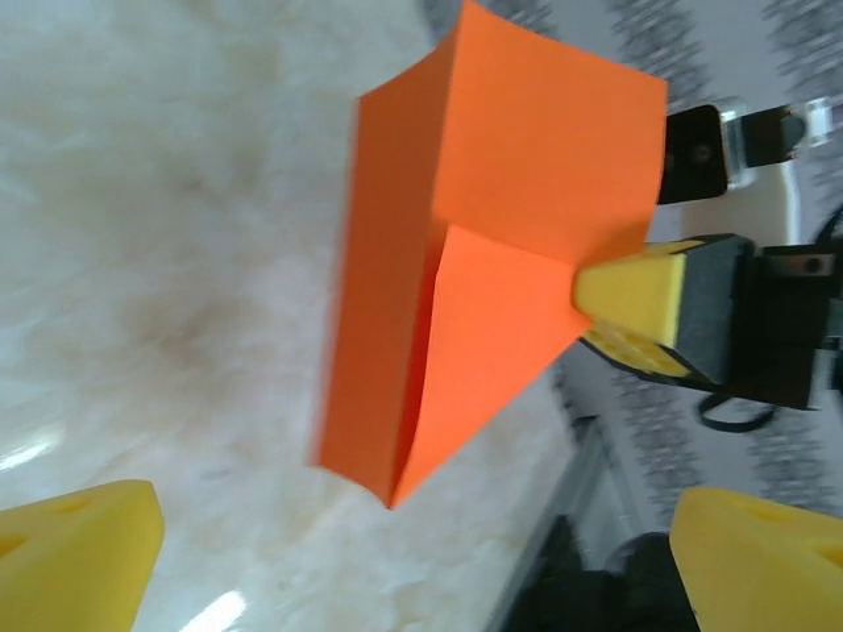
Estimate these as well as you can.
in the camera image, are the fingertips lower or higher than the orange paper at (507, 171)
Lower.
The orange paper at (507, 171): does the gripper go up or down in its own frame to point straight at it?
Up.
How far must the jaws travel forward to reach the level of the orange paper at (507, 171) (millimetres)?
111mm.
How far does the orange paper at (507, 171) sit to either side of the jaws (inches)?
Right by 1.2in.
